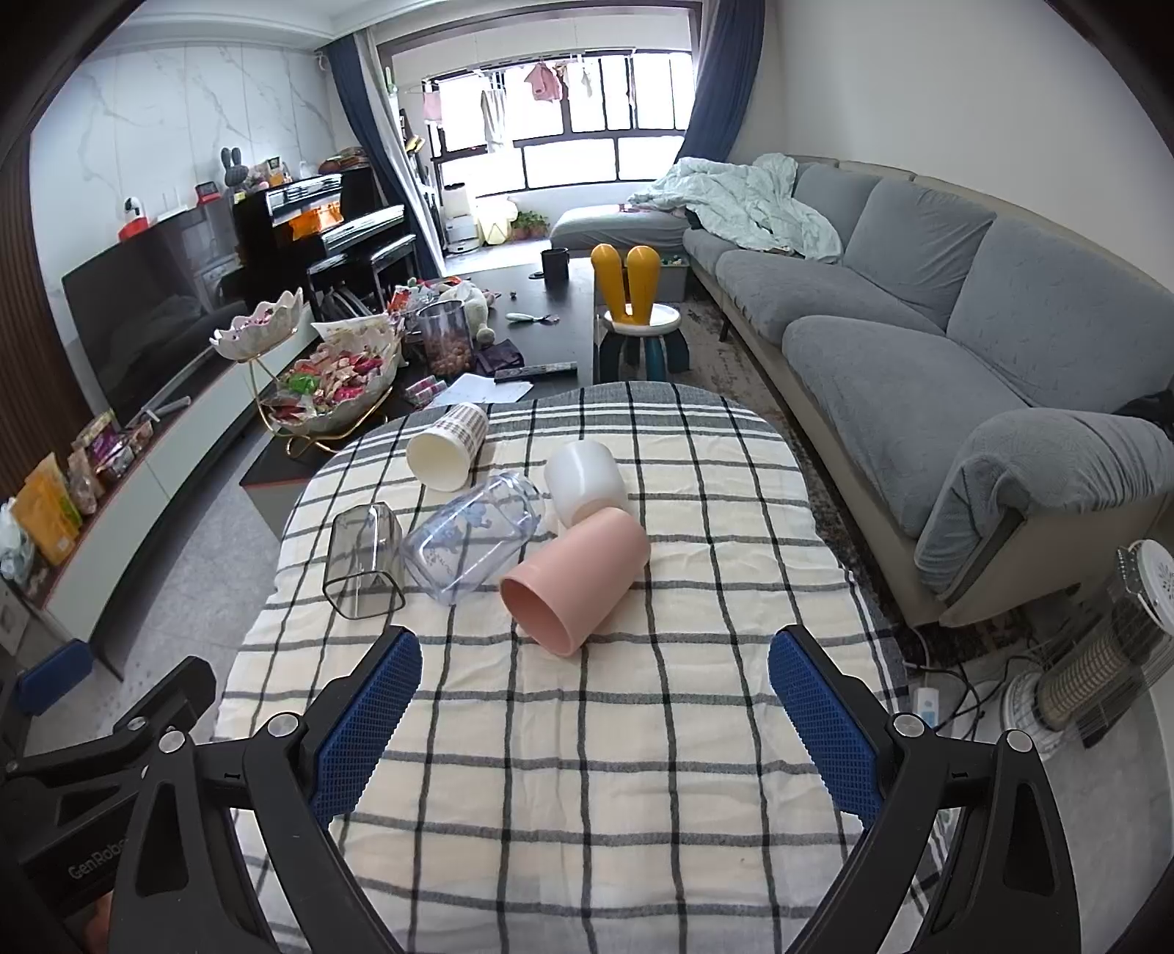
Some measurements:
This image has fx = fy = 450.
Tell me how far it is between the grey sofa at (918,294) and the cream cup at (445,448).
154.1 cm
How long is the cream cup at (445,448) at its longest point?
9.9 cm
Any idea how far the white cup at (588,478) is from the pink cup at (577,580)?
11.1 cm
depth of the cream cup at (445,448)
43.6 cm
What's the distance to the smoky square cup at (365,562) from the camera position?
38.0 cm
